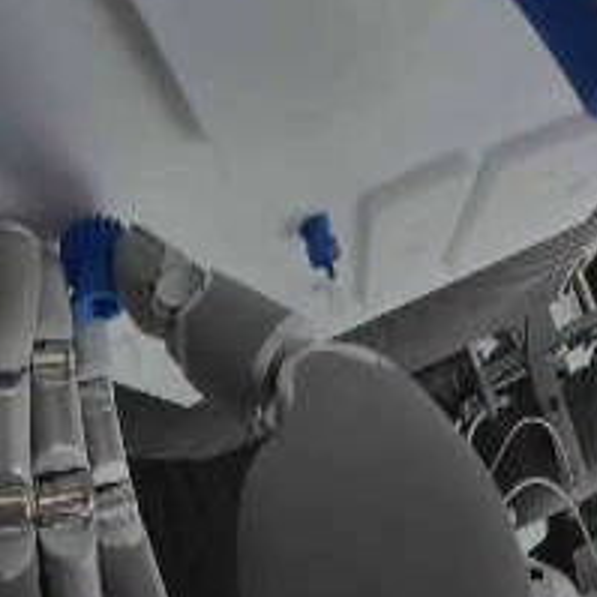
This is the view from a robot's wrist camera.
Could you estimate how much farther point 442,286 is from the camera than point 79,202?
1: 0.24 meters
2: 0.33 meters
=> 1
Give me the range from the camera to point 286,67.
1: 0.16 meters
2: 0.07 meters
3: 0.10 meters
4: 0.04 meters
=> 3
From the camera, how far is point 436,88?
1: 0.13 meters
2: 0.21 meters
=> 1
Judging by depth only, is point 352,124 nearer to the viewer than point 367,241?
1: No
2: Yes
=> 2
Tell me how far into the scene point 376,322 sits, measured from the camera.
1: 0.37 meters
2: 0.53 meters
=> 1
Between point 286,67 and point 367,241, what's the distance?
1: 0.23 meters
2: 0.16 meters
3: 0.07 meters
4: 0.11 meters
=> 4
